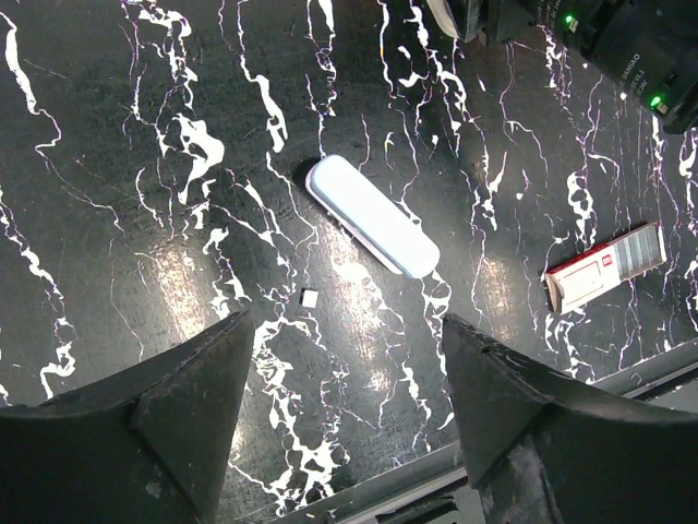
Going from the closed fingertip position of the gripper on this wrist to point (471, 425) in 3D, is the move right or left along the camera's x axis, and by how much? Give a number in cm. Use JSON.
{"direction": "right", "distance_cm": 3.4}

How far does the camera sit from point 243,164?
0.297m

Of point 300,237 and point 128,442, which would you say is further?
point 300,237

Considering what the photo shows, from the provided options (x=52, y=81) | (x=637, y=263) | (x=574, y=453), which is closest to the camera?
(x=574, y=453)

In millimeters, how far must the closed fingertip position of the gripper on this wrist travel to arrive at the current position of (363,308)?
187

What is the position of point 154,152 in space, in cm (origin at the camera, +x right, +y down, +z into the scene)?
(-13.0, -7.5, 28.1)

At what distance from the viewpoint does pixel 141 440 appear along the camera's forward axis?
0.231ft

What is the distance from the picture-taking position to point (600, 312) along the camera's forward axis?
1.315 feet

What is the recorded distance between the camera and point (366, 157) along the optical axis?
320mm

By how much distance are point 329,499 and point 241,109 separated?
0.313m

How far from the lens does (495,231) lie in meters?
0.358

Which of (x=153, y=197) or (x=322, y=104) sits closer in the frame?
(x=153, y=197)

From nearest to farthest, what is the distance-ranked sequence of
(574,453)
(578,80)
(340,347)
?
(574,453)
(340,347)
(578,80)

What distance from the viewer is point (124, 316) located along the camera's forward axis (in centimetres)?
28.9

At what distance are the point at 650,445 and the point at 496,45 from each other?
359mm

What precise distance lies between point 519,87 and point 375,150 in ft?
0.447

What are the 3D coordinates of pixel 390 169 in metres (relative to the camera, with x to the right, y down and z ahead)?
(0.031, -0.074, 0.326)

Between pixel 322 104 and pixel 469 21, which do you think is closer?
pixel 469 21

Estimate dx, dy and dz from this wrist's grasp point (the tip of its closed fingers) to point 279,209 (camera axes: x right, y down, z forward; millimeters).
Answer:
(-49, -60, 159)

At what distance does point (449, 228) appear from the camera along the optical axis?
0.347 metres

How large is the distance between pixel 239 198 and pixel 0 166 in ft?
0.471

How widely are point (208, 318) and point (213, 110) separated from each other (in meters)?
0.144

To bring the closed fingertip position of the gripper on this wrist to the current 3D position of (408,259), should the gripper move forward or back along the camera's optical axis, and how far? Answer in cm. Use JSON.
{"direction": "forward", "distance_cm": 13.7}

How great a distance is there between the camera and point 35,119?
0.854 feet

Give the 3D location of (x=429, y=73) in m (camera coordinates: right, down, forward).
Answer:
(0.060, -0.148, 0.325)

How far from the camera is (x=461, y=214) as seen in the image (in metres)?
0.348

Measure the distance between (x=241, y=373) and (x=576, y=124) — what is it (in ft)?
1.190
